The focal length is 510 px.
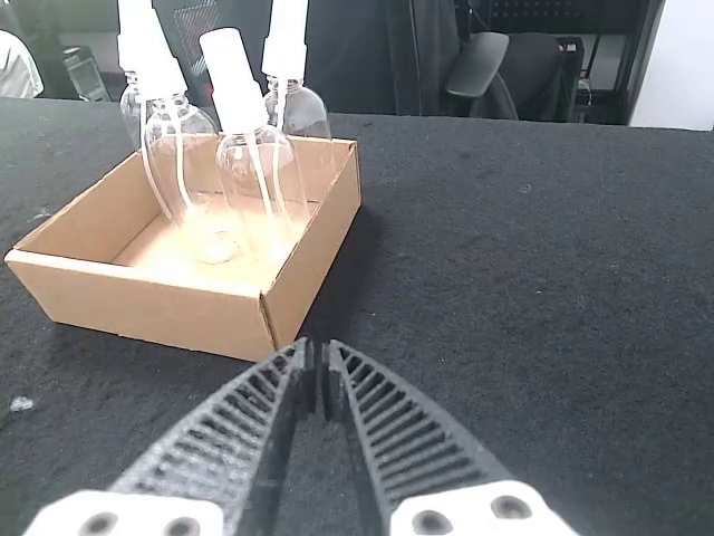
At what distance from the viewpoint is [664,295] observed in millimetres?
259

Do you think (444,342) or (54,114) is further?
(54,114)

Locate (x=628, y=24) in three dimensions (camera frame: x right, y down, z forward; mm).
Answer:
(925, -789, 1682)

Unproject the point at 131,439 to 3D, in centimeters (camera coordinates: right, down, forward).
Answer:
(-10.2, 8.2, 23.7)

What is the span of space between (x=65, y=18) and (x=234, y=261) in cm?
235.6

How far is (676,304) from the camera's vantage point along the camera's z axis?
0.833 ft

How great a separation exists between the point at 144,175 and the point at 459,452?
0.327m

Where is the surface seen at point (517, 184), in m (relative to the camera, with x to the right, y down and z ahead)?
(0.112, -0.052, 0.340)

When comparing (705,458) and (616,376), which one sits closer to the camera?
(705,458)

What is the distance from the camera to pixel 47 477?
227 millimetres

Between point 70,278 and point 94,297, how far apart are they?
15 mm

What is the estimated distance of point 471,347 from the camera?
250mm

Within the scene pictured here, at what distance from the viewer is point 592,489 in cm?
19.6

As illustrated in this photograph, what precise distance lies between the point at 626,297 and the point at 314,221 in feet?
0.548

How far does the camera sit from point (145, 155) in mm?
294

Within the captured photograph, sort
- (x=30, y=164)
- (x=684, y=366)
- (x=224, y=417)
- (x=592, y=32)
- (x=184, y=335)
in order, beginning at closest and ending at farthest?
(x=224, y=417) < (x=684, y=366) < (x=184, y=335) < (x=30, y=164) < (x=592, y=32)

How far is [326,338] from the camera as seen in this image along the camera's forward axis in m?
0.265

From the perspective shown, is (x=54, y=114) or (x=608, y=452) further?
(x=54, y=114)

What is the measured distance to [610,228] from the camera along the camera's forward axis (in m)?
0.298

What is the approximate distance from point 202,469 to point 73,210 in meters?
0.264

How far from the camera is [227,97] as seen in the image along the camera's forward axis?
9.54 inches

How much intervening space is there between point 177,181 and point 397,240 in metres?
0.136

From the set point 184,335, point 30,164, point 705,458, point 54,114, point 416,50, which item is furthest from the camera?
point 416,50
